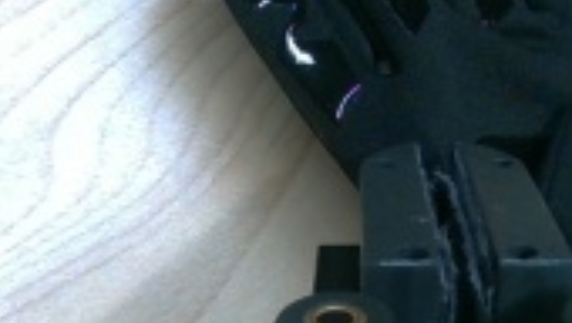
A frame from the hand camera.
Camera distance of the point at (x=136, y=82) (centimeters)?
13.8cm

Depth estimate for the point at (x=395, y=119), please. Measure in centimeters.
12.5cm

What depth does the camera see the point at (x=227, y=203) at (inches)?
5.2in

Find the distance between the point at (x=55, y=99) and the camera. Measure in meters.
0.133m

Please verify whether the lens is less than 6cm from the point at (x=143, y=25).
no

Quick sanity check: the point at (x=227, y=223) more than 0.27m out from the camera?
no

